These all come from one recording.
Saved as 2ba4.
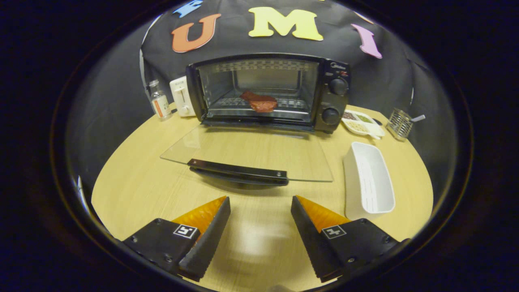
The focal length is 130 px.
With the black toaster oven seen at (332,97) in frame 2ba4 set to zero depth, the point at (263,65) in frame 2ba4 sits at 6 centimetres.
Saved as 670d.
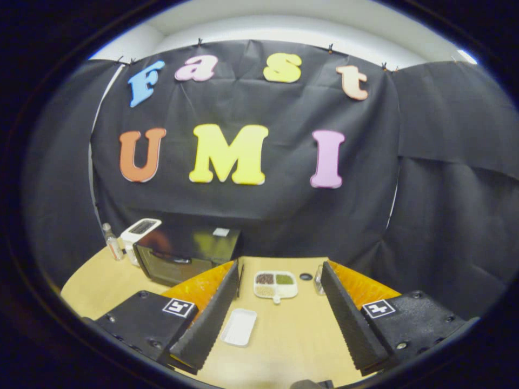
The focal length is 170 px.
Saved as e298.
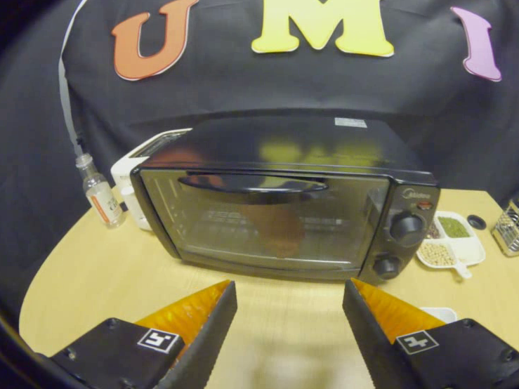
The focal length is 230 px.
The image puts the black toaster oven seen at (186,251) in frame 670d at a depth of 47 centimetres.
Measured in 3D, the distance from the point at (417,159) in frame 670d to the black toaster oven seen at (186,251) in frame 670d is 110 centimetres.
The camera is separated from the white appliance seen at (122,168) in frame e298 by 35 centimetres.
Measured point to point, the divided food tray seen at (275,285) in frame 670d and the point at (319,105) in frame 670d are 93 centimetres apart.
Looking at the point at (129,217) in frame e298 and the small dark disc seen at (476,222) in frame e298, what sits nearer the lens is the small dark disc seen at (476,222) in frame e298.
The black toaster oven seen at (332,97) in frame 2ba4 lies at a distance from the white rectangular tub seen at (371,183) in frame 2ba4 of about 21 centimetres.
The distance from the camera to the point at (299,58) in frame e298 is 46 centimetres.
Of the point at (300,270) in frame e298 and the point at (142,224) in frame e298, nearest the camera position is the point at (300,270) in frame e298.
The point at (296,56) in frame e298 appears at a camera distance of 45 centimetres.
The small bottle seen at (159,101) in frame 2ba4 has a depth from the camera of 34 centimetres.
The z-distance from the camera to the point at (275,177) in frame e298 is 20 centimetres.
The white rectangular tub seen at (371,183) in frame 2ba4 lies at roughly 17 centimetres from the camera.
